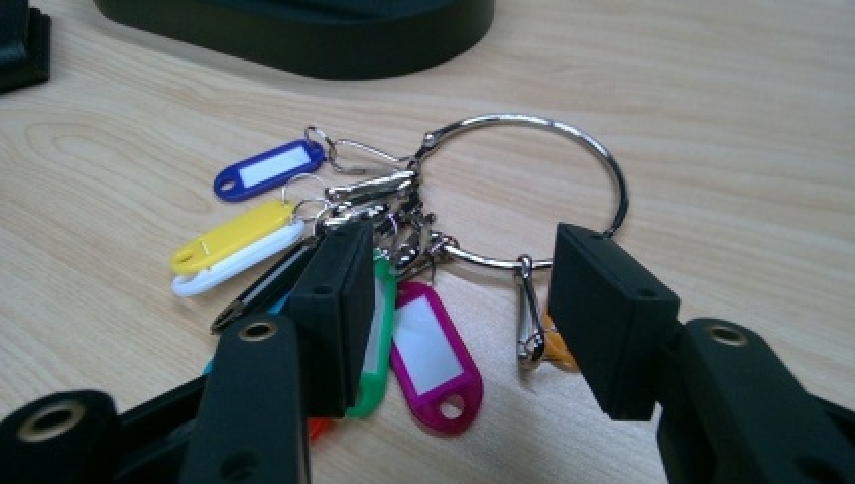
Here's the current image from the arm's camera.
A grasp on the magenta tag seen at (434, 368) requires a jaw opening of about 21 mm.
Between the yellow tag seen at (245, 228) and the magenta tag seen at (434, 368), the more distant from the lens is the yellow tag.
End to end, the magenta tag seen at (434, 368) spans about 44 mm.
